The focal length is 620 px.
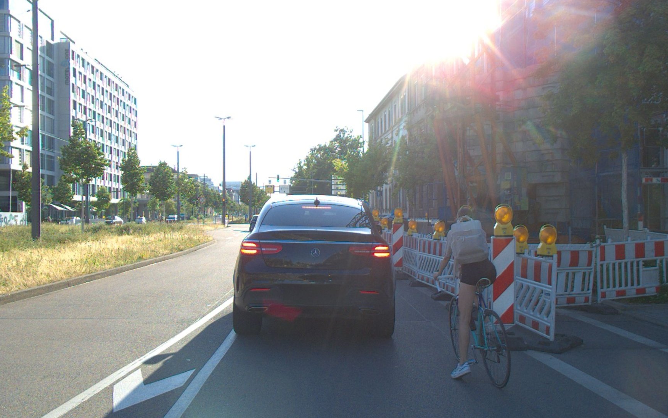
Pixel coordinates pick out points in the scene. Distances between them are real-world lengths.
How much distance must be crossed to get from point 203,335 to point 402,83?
46.6 metres

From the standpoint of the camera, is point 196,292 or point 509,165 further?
point 509,165

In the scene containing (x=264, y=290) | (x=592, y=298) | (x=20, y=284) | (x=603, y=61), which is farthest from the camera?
(x=603, y=61)

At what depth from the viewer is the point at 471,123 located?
16.1m

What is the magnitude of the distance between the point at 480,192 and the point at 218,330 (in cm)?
962

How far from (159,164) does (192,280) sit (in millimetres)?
38362

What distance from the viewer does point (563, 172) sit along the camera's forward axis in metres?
16.1

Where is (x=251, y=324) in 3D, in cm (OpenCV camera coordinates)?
(-101, 134, 760)

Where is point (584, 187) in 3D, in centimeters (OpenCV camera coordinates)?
(730, -60, 1815)

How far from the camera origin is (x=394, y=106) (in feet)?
192

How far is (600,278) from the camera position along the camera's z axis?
37.5 feet

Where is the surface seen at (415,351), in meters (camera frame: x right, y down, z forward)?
(0.92, 1.55, 7.11)

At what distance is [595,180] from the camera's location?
17.5 m

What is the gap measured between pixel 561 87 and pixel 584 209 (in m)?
6.18

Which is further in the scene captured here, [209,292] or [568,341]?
[209,292]

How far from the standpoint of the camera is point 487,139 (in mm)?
17431

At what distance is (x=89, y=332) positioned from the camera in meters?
7.83

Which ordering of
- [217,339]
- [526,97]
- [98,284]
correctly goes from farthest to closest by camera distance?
[526,97], [98,284], [217,339]

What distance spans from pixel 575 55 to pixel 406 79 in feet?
132

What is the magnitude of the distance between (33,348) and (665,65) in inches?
432

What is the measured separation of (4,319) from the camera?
859 centimetres

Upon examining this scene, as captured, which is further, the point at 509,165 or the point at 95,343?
the point at 509,165

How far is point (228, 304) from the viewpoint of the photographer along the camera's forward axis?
10298mm
